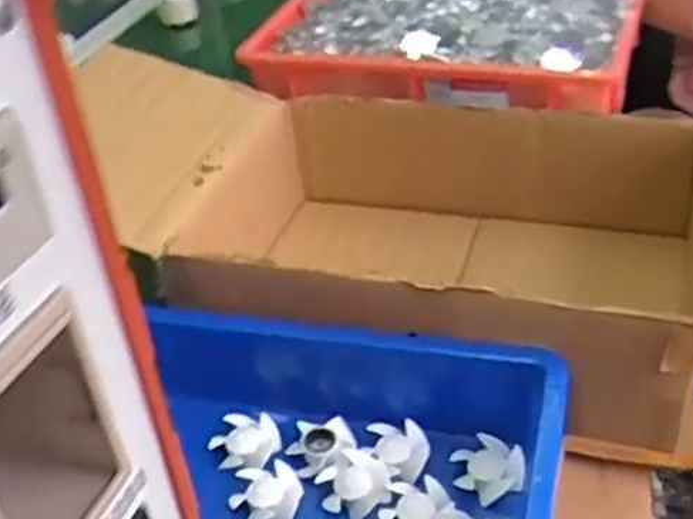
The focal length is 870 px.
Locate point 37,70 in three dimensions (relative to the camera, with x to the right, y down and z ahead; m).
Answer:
(-0.064, -0.039, 0.182)

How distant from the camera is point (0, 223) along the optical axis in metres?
0.172

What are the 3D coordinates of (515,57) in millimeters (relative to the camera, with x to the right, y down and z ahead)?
(184, -218, 954)

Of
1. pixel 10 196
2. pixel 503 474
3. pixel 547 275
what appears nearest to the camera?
pixel 10 196

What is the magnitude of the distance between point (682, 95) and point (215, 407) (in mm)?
1040

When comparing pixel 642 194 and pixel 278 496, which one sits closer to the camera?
pixel 278 496

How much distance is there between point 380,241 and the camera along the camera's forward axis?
854 mm

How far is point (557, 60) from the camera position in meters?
0.918

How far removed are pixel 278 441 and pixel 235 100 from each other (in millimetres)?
339

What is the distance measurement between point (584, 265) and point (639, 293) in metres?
0.059

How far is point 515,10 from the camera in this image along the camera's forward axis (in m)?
0.989

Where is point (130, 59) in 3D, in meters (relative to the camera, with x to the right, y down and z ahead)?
(-0.195, -0.180, 0.793)

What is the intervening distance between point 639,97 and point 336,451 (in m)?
1.026

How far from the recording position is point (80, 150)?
19.4 cm

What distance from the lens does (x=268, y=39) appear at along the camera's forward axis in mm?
1102

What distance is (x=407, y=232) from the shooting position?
83.7cm

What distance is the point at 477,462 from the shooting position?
565 mm

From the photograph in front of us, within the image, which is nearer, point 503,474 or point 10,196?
point 10,196

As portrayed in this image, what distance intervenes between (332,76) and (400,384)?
480mm

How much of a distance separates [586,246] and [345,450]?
1.124ft

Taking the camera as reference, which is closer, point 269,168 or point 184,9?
point 269,168

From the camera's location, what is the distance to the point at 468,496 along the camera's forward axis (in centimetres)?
54.3

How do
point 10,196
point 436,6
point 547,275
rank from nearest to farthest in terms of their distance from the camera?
1. point 10,196
2. point 547,275
3. point 436,6
